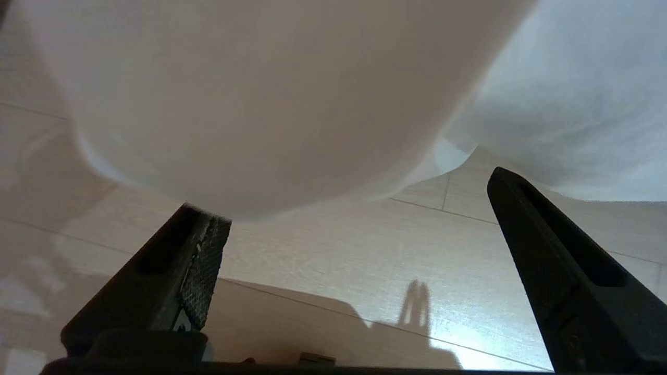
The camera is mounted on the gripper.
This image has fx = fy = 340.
> What is the distance between the camera and the surface at (x=369, y=299), in cm? Round it. Answer in JSON.
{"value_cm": 56}
> What is the distance between the camera and the surface at (x=116, y=190), in cm? Round it. Answer in JSON.
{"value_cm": 60}
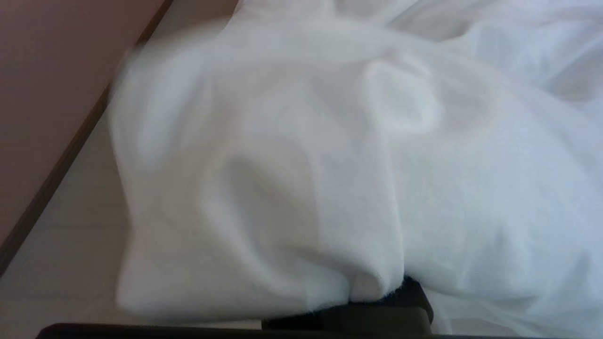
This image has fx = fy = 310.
> What is the distance between the camera and the surface at (x=59, y=213), in cm? Round it. Answer in JSON.
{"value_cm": 91}
> What is the distance between the camera and the surface at (x=76, y=31), in cm? Round it. Answer in JSON.
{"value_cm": 105}
